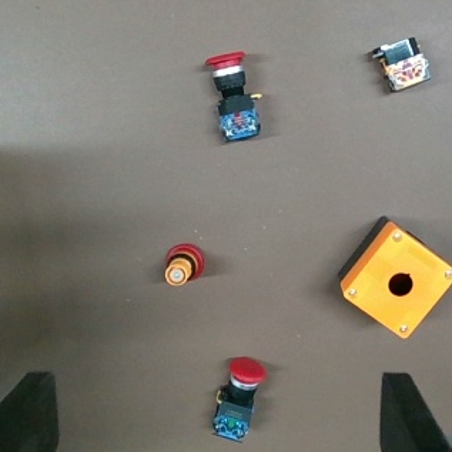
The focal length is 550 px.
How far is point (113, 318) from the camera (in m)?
0.57
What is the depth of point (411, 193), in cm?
53.7
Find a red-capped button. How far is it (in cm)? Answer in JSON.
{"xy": [247, 368], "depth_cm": 56.4}
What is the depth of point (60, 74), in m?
0.53
